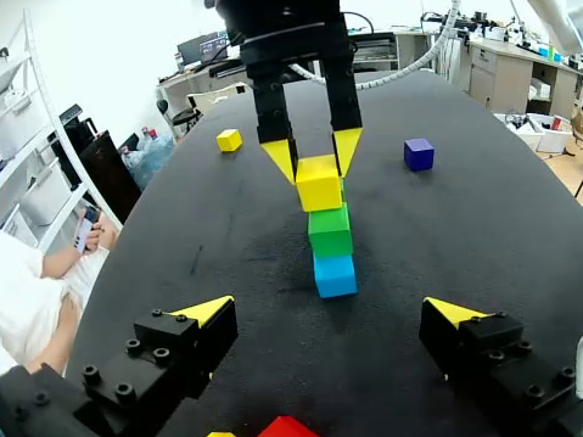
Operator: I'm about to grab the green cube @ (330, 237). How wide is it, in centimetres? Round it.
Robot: Around 3 centimetres, I'd say.
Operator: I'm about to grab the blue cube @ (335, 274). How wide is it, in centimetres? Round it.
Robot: Around 3 centimetres, I'd say.
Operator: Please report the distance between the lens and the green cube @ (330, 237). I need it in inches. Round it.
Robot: Around 7 inches.
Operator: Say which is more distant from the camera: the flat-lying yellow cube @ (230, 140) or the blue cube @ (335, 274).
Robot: The flat-lying yellow cube is further.
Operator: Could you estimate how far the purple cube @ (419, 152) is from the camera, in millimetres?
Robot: Its depth is about 297 millimetres.
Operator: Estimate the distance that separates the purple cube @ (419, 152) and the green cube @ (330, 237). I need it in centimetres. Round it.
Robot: About 18 centimetres.
